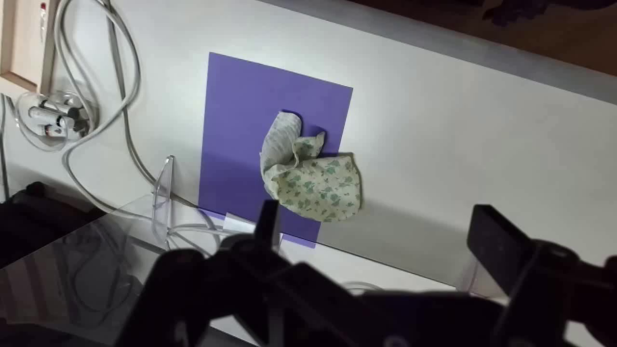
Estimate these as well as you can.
Let me know the depth of the purple sheet at column 236, row 120. Measure in cm. No need to be exact. Leave out the unit. 65
Out of pixel column 556, row 73 and pixel column 169, row 272, which is closer in? pixel column 169, row 272
Can you tell how far pixel column 221, row 222 is from the camera, in cm? No need to be exact. Leave out the unit. 74
Is the gap between the camera and pixel column 394, row 232 smaller than 100 centimetres? Yes.
Please tell me the depth of pixel column 233, row 23 as seen from the camera. Measure in cm. No need to be exact. Leave out the unit. 58
Camera-to-pixel column 314, row 72 range, in cm? No need to be exact. Leave out the unit. 58
